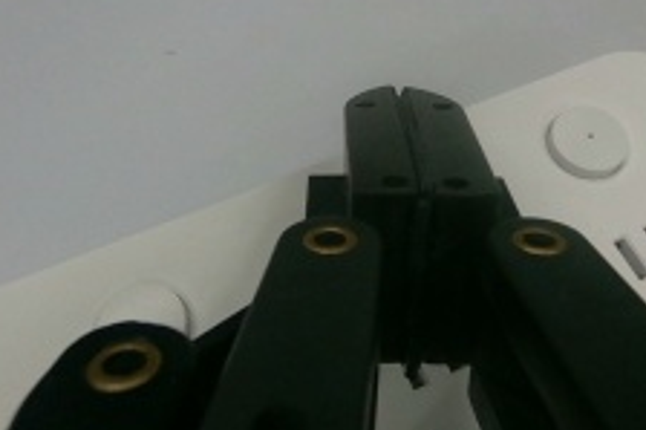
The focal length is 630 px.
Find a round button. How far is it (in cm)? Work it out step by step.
Location: (586, 142)
Edges: (546, 142), (627, 142)
Size in the image = 627 - 546 = 81 px
Physical size ~ 1.5 cm
Distance from the camera = focal length * physical size / size in the image = 630 * 1.5 / 81 = 11.7 cm
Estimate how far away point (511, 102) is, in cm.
12.3
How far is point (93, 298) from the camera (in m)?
0.10
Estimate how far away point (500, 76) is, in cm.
16.5
